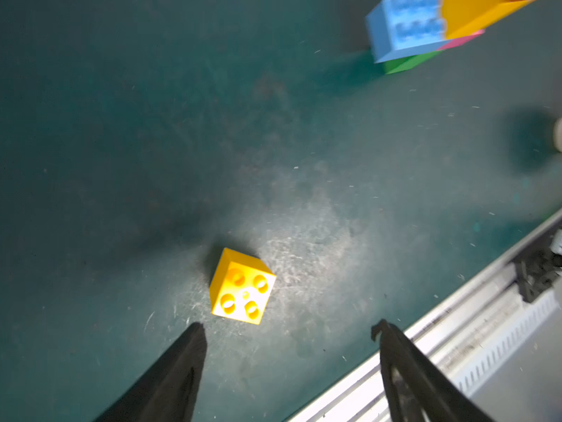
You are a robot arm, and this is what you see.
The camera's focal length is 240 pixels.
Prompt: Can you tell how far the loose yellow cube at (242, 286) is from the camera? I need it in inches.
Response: 5.7in

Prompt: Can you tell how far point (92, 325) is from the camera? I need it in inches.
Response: 6.2in

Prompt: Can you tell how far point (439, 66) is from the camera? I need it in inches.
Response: 9.4in

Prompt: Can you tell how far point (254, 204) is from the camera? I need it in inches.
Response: 7.3in

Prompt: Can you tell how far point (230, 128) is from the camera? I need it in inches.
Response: 6.9in

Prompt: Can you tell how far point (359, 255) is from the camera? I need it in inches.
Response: 8.7in

